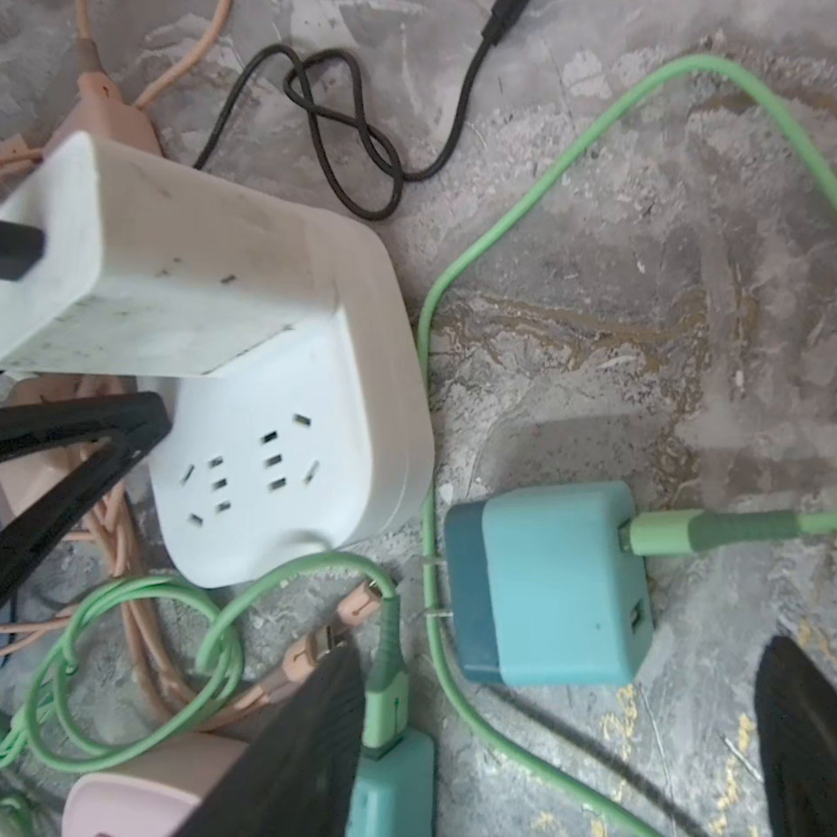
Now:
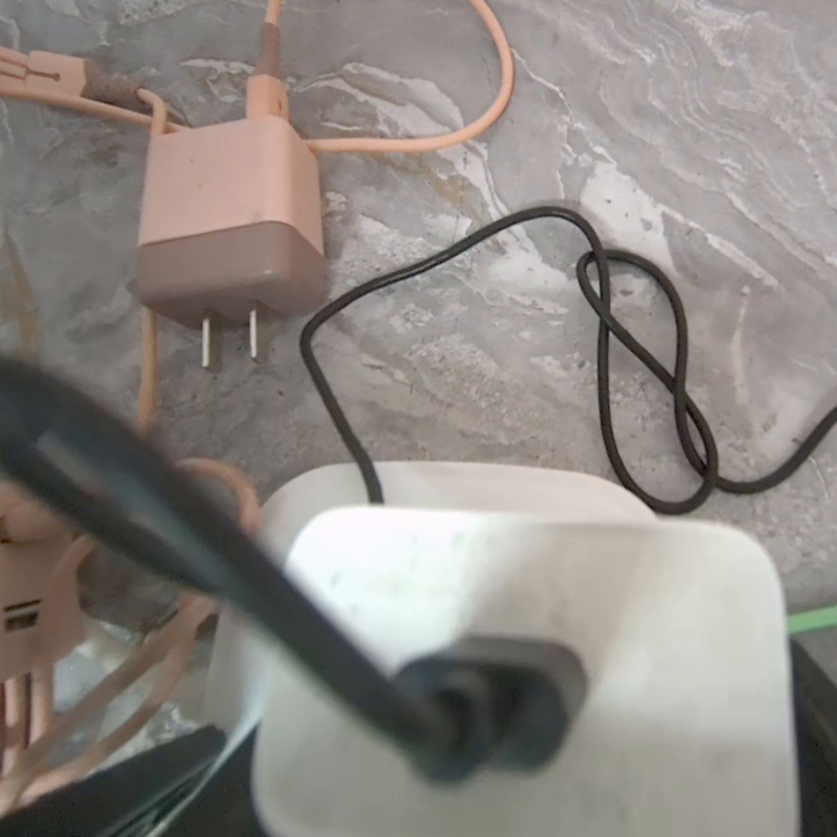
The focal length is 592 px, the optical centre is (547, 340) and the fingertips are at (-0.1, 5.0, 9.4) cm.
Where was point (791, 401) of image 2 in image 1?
[449, 91]
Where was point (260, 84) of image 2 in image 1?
[84, 81]
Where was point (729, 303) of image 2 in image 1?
[394, 44]
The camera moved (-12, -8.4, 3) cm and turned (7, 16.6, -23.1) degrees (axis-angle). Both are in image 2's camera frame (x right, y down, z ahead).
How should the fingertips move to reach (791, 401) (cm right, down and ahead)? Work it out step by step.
Match in image 1: (449, 91)
Lens distortion: small
With the camera's turn undone = (449, 91) rotated by (-7, -16.6, 23.1) degrees = (371, 104)
Shift in x = 371 − 791 = -420 px
Pixels from centre = 371 − 547 = -176 px
Depth = (focal length × move right − pixels from centre × move ahead) ÷ shift = (592 × (-12) − (-176) × 3) ÷ (-420) = (-7104 − (-528)) ÷ (-420) = -6576 ÷ (-420) = 15.7 cm
Right of the camera = (x − centre x) × depth ÷ focal length = (791 − 547) × 15.7 ÷ 592 = 6.5 cm
Down from the camera = (y − centre y) × depth ÷ focal length = (401 − 340) × 15.7 ÷ 592 = 1.6 cm
From the fingertips = (right, down, depth) − fingertips = (6.5, 1.6, 15.7) − (-0.1, 5.0, 9.4) = (6.6, -3.4, 6.3) cm
Is that point where the fingertips would close? no
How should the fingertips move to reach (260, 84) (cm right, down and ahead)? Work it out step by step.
Match in image 1: (84, 81)
Lens distortion: small
With the camera's turn undone = (84, 81) rotated by (-7, -16.6, 23.1) degrees = (-44, -127)
Shift in x = -44 − 260 = -304 px
Pixels from centre = -44 − 547 = -591 px
Depth = (focal length × move right − pixels from centre × move ahead) ÷ shift = (592 × (-12) − (-591) × 3) ÷ (-304) = (-7104 − (-1773)) ÷ (-304) = -5331 ÷ (-304) = 17.5 cm
Right of the camera ≈ -8.5 cm
Down from the camera ≈ -7.1 cm
From the fingertips = (right, down, depth) − fingertips = (-8.5, -7.1, 17.5) − (-0.1, 5.0, 9.4) = (-8.4, -12.1, 8.1) cm
Is that point where the fingertips would close? no
